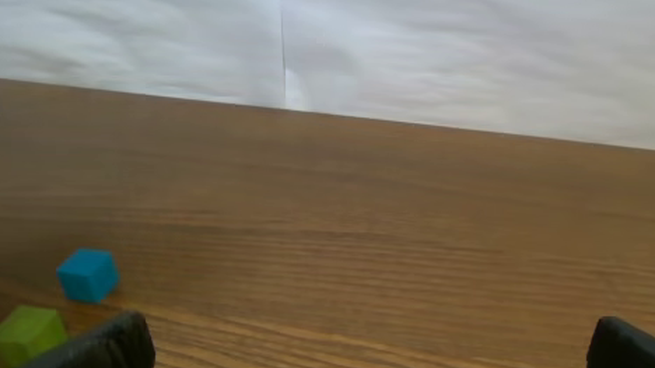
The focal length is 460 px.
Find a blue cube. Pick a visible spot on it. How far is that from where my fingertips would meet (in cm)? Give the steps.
Where the fingertips would meet: at (368, 338), depth ≈ 9.9 cm
Blue cube: at (87, 274), depth ≈ 32.0 cm
Forward = object depth - fingertip depth = 32.0 - 9.9 = 22.1 cm
Right of the fingertips ≈ -19.7 cm
Down from the fingertips ≈ 2.4 cm
Total distance = √(forward² + right² + down²) = √(22.1² + (-19.7)² + 2.4²) = 29.7 cm
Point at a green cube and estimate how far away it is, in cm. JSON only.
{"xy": [25, 336], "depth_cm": 26.9}
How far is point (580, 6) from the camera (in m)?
0.520
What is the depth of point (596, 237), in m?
0.432
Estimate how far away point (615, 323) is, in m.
0.092
